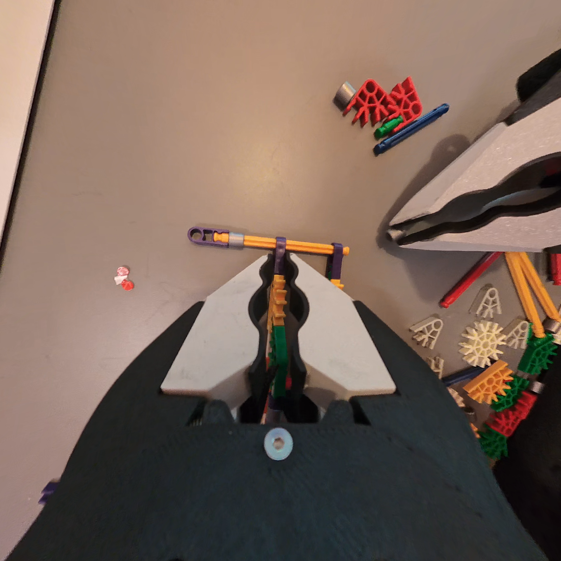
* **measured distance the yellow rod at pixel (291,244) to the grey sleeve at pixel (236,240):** 34 mm
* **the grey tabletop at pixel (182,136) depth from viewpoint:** 136 mm
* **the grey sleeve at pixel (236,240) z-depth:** 141 mm
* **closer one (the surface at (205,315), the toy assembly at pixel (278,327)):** The surface at (205,315)
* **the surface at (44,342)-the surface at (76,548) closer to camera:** The surface at (76,548)
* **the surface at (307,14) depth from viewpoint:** 137 mm
